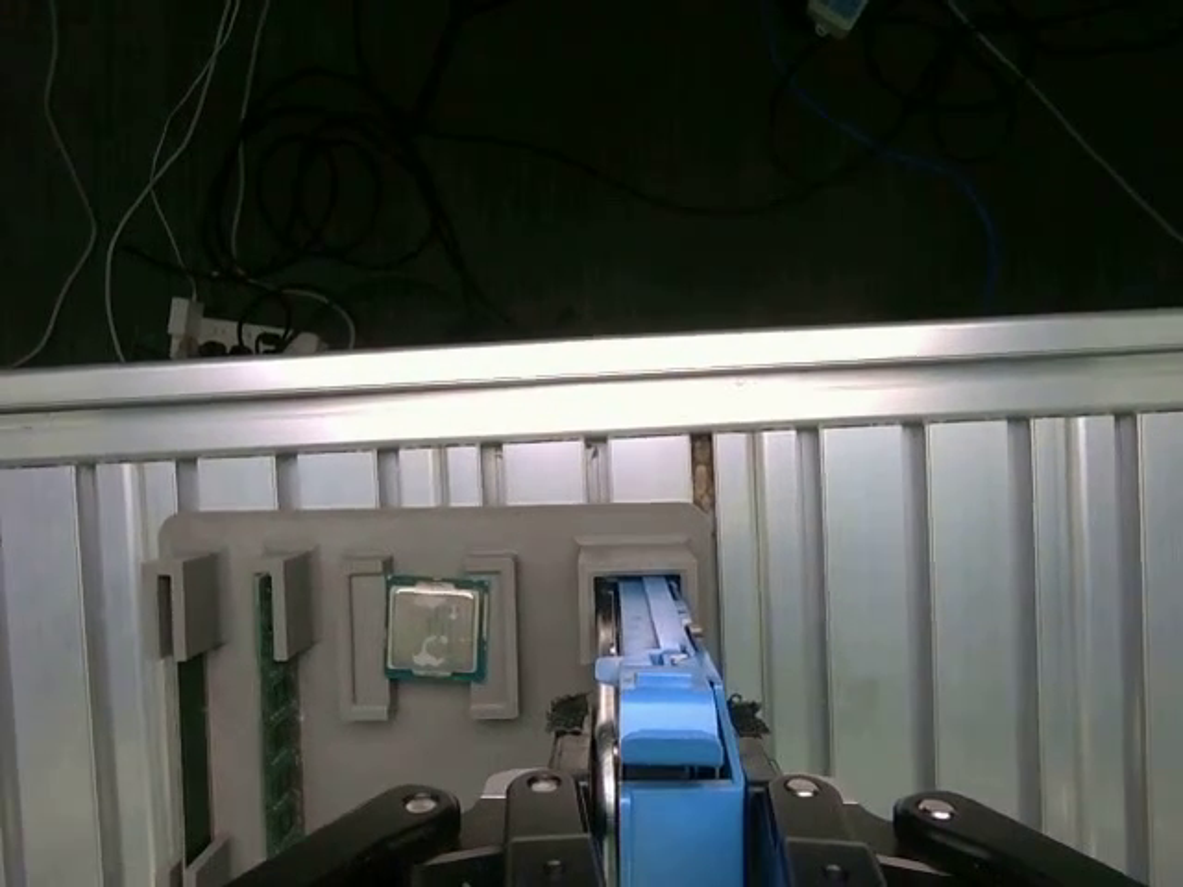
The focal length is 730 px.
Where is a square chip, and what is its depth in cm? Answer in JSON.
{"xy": [435, 627], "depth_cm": 25.9}
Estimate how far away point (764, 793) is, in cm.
11.3
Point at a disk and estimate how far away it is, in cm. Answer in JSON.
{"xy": [647, 627], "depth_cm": 18.1}
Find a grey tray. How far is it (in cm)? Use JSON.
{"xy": [294, 536], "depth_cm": 27.1}
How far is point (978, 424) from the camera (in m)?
0.273
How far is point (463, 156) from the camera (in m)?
1.090
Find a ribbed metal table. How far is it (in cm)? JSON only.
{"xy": [925, 555], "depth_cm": 27.5}
